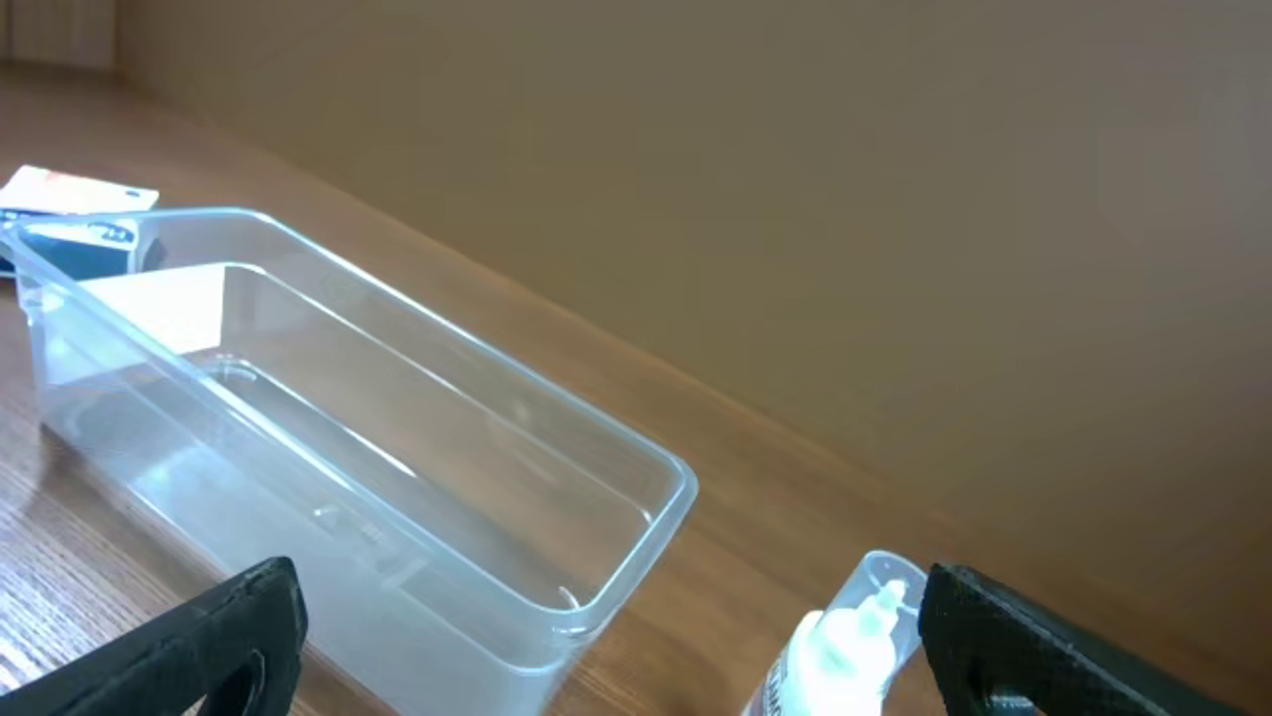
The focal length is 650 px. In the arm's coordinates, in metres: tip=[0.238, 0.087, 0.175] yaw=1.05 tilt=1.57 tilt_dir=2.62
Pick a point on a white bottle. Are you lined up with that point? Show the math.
White bottle: at (855, 643)
Going straight down, the gripper lands: below the picture
Gap right in the picture ≈ 0.112 m
Gap up in the picture ≈ 0.088 m
Picture right, in the arm's axes = (cos(yaw), sin(yaw)) = (cos(1.05), sin(1.05)) = (0.498, 0.867)
Picture up, in the arm's axes = (-sin(yaw), cos(yaw)) = (-0.867, 0.498)
Move = gap right * picture right + gap up * picture up = 0.112 * (0.498, 0.867) + 0.088 * (-0.867, 0.498) = (-0.021, 0.141) m
Target = tip + move = (0.238, 0.087) + (-0.021, 0.141) = (0.217, 0.228) m
Length of the move = sqrt((-0.021)^2 + 0.141^2) = 0.143 m
Lined up (within 0.02 m)? 0.143 >= 0.02, so no
